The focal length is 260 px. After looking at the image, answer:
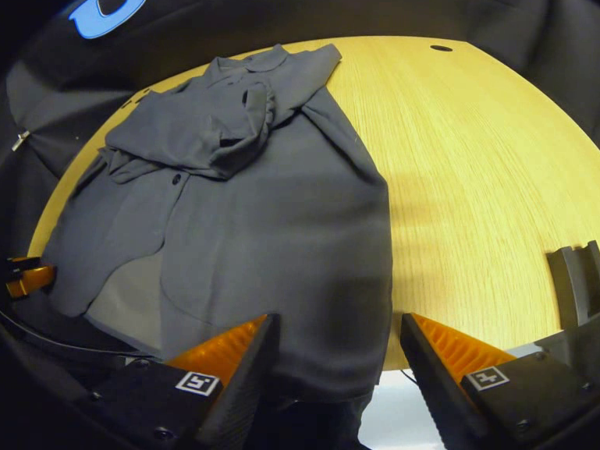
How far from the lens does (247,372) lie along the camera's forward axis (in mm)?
86

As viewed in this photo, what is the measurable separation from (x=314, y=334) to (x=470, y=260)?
0.390 feet

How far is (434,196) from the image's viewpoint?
17.8 centimetres

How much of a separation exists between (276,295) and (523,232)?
0.643ft

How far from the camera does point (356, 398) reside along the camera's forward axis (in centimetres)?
11.3

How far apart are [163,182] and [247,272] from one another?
0.18 metres

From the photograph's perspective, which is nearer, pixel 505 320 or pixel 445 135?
pixel 505 320

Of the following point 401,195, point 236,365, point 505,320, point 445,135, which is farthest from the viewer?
point 445,135

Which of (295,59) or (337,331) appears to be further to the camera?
(295,59)

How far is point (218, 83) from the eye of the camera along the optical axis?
0.44 meters

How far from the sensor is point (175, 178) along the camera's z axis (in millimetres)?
258

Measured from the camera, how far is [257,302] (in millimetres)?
163

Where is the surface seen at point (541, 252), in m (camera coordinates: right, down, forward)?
(0.182, 0.027, 0.125)

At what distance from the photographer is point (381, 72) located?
320mm

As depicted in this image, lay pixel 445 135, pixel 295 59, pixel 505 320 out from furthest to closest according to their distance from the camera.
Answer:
pixel 295 59 → pixel 445 135 → pixel 505 320

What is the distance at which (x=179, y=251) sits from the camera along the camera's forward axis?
0.667 ft

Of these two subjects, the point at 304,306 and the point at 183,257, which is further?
the point at 183,257

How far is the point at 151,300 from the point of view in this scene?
0.596 feet

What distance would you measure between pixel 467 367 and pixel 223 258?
17.7 cm

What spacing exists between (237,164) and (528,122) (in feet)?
1.20

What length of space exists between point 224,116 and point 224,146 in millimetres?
59

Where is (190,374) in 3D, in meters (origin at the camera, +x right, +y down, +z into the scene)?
(-0.043, 0.063, 0.072)

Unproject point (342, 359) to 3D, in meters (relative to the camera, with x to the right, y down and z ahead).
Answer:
(0.022, 0.091, 0.129)
